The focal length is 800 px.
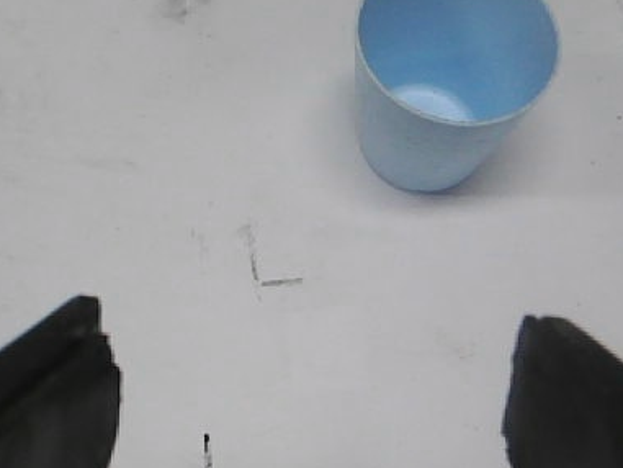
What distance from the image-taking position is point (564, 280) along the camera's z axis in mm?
340

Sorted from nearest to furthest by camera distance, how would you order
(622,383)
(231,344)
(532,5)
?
1. (622,383)
2. (532,5)
3. (231,344)

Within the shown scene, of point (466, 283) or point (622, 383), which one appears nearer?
point (622, 383)

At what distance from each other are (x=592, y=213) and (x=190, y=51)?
197mm

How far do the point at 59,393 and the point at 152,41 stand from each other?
0.303m

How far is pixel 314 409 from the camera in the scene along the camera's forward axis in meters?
0.317

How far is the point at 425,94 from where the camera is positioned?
371mm

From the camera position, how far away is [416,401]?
0.319m

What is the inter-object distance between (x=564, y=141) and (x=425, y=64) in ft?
0.243

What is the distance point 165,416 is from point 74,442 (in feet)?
0.727

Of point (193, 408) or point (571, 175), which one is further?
point (571, 175)

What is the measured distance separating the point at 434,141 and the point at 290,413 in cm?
11.8

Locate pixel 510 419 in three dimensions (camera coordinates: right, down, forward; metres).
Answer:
(0.028, 0.025, 0.113)

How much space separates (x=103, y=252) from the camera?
335 millimetres

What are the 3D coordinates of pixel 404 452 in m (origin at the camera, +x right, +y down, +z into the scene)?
(0.036, 0.083, 0.312)

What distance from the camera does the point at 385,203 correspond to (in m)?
0.351

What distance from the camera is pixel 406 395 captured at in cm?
32.0

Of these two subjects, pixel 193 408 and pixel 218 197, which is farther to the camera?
pixel 218 197

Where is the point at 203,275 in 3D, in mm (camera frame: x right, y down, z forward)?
(-44, 17, 334)

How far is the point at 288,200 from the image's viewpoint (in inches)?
13.71

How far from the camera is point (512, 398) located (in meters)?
0.112

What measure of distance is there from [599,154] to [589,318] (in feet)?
0.257

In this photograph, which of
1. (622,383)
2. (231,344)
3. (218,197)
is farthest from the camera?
(218,197)
